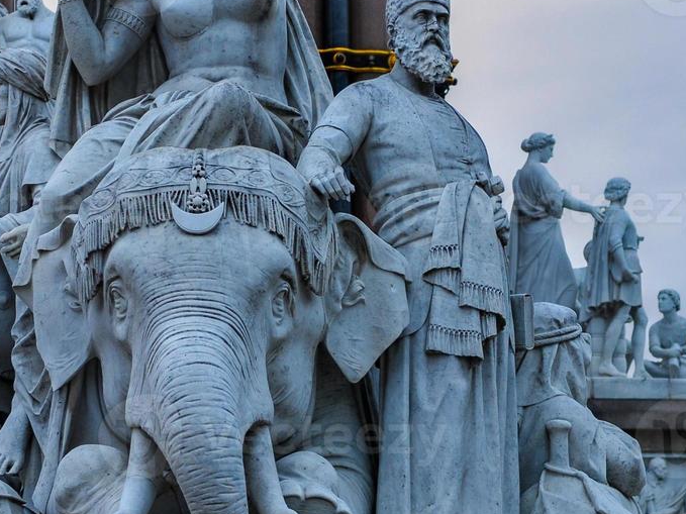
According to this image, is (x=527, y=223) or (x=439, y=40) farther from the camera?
(x=527, y=223)

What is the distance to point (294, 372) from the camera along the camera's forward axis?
9505mm

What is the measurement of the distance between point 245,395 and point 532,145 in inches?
812

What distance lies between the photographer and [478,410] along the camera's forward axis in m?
9.98

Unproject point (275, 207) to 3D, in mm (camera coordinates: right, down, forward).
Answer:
(-230, -169, 9443)

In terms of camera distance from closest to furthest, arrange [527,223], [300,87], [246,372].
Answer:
[246,372]
[300,87]
[527,223]

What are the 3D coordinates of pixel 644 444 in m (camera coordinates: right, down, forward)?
(3.07, 1.92, 28.52)

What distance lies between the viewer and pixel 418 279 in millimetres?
10015

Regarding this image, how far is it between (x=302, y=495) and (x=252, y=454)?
305 millimetres

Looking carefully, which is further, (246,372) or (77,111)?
(77,111)

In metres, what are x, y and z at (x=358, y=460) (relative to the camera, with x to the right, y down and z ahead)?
(0.05, 0.73, 9.88)

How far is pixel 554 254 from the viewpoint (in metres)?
29.3

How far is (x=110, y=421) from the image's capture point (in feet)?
31.2

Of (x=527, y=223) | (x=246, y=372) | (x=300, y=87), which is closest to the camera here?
(x=246, y=372)

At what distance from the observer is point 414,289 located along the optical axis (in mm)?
9991

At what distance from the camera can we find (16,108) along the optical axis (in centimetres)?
1215

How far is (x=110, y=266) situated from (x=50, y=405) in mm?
855

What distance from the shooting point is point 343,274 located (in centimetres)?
981

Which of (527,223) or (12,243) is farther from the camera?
(527,223)

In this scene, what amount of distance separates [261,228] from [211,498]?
1091 mm

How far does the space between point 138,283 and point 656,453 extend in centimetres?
1981

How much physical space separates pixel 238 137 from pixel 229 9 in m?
0.69

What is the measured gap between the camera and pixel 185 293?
29.9 feet
